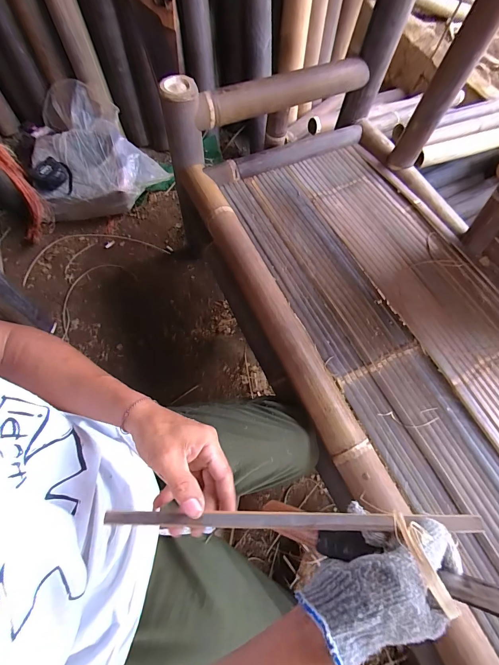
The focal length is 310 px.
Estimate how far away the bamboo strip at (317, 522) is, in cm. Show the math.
Edges: (104, 517), (484, 524)
Physical span ≈ 36.1 cm
Span in pixels = √((484 − 104)² + (524 − 517)²) = 380 px
Distance = focal length × physical span / span in pixels = 310 × 36.1 / 380 = 29.4 cm
